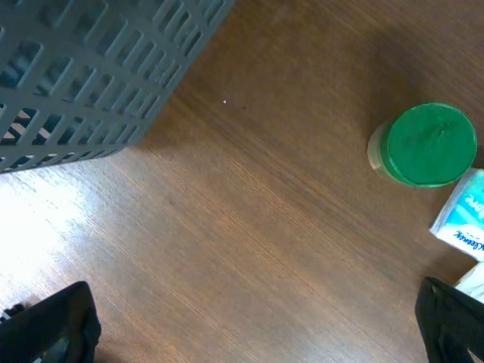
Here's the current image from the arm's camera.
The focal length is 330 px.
1. If I tell the robot to shift its gripper rightward in the camera frame, will that help it reach the green jar?
Yes
2. Which way should the gripper move sideways to back away from the green jar, left or right, from the camera's view?
Left
3. Taking x to grow rightward, would the offset dx = x_object - x_centre for the gray basket at (61, 70) be negative or positive?
Negative
